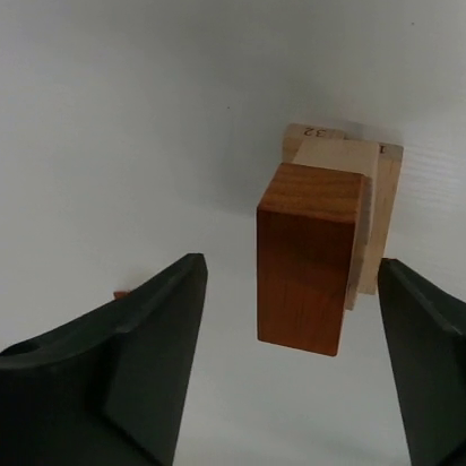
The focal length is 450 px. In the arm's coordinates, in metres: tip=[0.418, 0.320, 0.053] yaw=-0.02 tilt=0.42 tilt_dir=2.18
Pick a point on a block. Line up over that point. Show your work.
Block: at (309, 206)
Where the gripper would land: (288, 264)
Error right in the picture ≈ 0.007 m
Error up in the picture ≈ 0.026 m
Picture right, in the arm's axes = (cos(yaw), sin(yaw)) = (cos(-0.02), sin(-0.02)) = (1.000, -0.020)
Picture up, in the arm's axes = (-sin(yaw), cos(yaw)) = (0.020, 1.000)
Move = error right × picture right + error up × picture up = 0.007 × (1.000, -0.020) + 0.026 × (0.020, 1.000) = (0.008, 0.026) m
Goal = tip + move = (0.418, 0.320) + (0.008, 0.026) = (0.426, 0.346) m
Length of the move = √(0.008² + 0.026²) = 0.027 m
Lined up before the move (within 0.02 m)? 0.027 ≥ 0.02, so no
